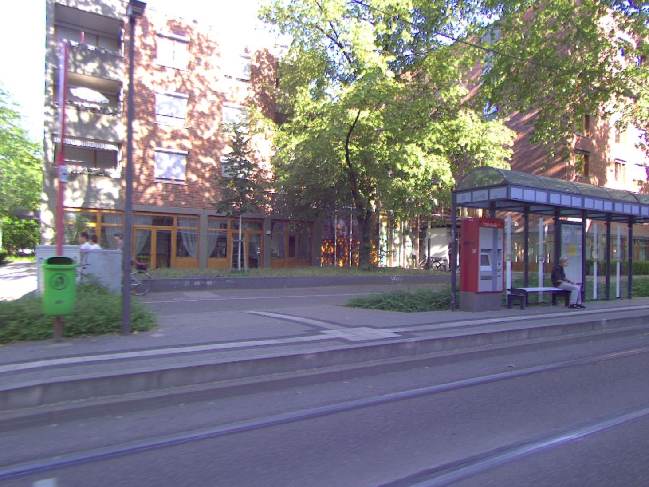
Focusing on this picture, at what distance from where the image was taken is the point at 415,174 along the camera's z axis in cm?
2150

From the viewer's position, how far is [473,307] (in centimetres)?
939

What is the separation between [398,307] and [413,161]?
45.2 ft

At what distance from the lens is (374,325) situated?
6.84m

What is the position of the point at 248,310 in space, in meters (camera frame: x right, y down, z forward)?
(-1.59, 1.34, 8.96)

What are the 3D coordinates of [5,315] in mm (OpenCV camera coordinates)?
(-4446, 962, 5811)

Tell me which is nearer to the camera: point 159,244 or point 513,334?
point 513,334

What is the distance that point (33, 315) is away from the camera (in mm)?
5901

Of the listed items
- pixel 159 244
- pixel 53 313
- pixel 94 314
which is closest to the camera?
pixel 53 313

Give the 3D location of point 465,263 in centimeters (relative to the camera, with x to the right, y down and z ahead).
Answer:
(306, 42, 974)

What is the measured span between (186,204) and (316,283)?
1084 cm

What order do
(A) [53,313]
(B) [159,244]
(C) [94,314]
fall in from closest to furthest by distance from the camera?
(A) [53,313], (C) [94,314], (B) [159,244]

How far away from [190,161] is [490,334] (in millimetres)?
20358

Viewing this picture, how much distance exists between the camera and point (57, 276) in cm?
524

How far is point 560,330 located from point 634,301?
490cm

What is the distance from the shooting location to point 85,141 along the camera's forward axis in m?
22.5

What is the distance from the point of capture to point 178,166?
77.5ft

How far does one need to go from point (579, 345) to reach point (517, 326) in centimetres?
106

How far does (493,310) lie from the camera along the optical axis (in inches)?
357

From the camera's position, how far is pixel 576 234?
12479 mm

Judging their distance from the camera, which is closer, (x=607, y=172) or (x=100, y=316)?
(x=100, y=316)

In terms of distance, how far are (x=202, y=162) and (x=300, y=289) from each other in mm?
12883
